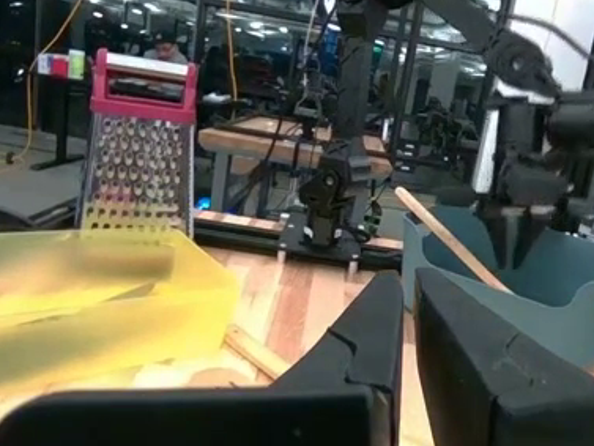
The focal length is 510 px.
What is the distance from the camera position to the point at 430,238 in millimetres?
656

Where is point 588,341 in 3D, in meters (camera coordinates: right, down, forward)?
(0.311, 0.127, 0.512)

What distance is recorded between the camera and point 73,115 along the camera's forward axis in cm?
460.7

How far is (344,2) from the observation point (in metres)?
0.674

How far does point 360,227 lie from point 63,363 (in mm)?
467

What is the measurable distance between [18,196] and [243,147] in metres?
2.193

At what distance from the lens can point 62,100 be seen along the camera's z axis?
446.3 cm

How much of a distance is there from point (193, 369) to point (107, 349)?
2.88 inches

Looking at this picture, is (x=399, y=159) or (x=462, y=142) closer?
(x=462, y=142)

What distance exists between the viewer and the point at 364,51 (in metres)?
0.700

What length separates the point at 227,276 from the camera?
51.0 centimetres

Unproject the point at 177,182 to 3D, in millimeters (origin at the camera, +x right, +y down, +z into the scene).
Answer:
(-144, -51, 649)

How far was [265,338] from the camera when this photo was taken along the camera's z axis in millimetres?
545

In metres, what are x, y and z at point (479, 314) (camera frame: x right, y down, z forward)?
(0.029, 0.015, 0.080)

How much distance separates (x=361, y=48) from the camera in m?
0.698

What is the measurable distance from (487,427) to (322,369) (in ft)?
0.072

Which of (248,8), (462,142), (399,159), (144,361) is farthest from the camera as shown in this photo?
(248,8)

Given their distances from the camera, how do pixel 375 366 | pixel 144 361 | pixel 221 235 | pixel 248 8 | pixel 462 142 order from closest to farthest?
pixel 375 366, pixel 144 361, pixel 221 235, pixel 462 142, pixel 248 8

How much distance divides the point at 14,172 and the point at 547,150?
4.207 metres

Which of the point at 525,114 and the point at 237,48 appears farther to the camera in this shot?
the point at 237,48

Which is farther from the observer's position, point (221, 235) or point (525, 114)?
point (221, 235)

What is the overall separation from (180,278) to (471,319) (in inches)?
22.09

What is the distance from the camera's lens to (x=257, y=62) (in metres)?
4.568
